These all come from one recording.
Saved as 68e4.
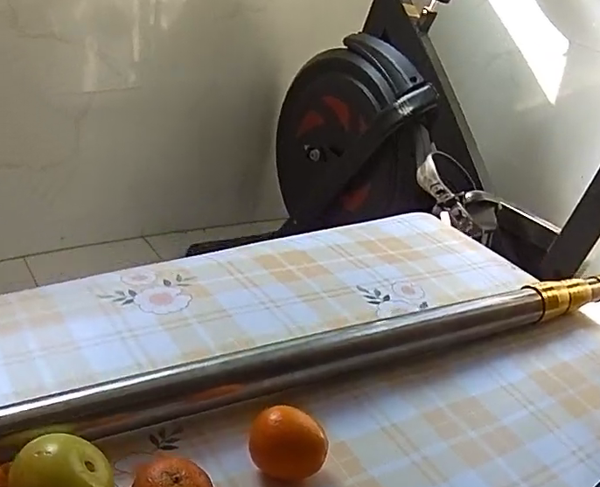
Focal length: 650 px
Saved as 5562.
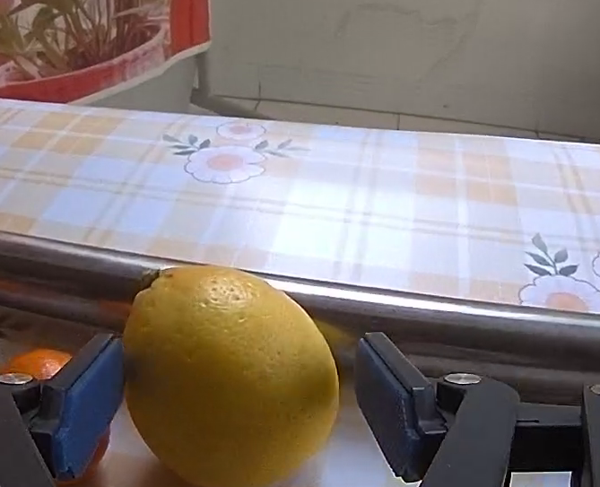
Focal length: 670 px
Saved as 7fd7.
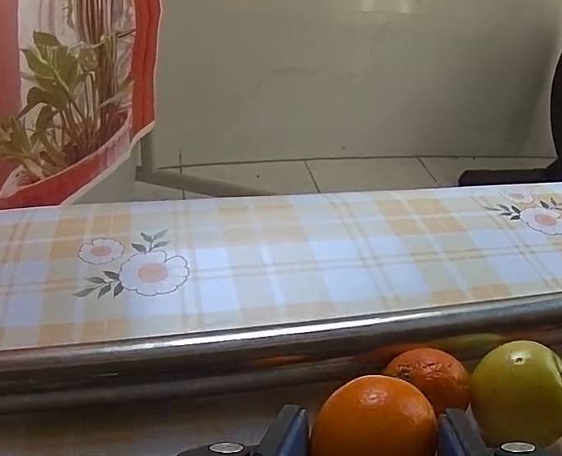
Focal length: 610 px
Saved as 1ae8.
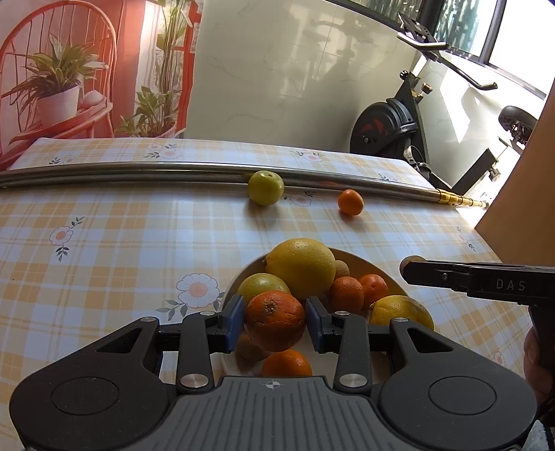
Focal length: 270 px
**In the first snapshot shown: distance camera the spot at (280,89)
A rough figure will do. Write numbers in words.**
five feet

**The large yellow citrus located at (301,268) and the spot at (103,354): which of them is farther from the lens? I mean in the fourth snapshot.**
the large yellow citrus located at (301,268)

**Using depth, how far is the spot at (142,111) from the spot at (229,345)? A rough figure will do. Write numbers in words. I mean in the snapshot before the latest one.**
three feet

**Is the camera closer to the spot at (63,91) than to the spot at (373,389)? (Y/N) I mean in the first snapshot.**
N

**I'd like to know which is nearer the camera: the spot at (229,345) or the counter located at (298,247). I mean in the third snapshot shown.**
the spot at (229,345)

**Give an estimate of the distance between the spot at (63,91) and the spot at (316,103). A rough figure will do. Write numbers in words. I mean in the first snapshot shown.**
two feet

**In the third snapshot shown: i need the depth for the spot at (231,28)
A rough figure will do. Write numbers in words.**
four feet

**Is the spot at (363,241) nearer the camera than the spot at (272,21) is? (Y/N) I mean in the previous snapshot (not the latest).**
Y

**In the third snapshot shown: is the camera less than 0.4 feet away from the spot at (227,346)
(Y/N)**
N

